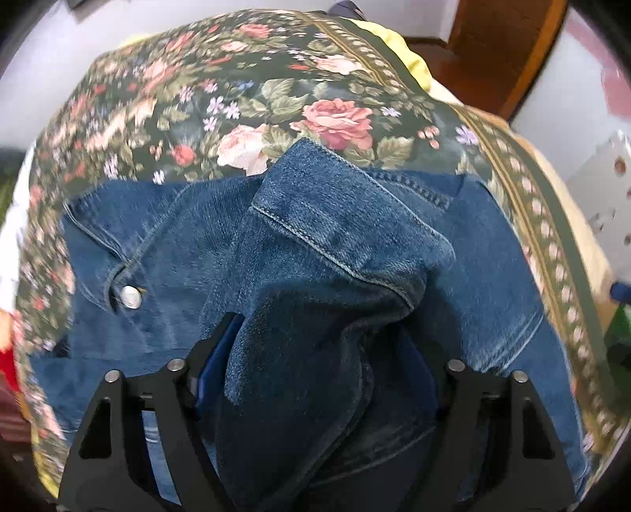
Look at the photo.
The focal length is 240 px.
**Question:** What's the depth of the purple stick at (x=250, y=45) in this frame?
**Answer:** I don't see any purple stick in this image.

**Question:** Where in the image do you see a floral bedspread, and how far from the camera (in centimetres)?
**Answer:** (x=252, y=91), 15.9 cm

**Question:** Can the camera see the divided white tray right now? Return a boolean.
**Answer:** false

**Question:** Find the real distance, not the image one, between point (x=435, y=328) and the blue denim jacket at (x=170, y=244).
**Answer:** 14.5 cm

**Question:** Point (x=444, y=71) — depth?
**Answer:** 104.0 cm

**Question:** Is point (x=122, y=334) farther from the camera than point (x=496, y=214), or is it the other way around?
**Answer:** point (x=122, y=334)

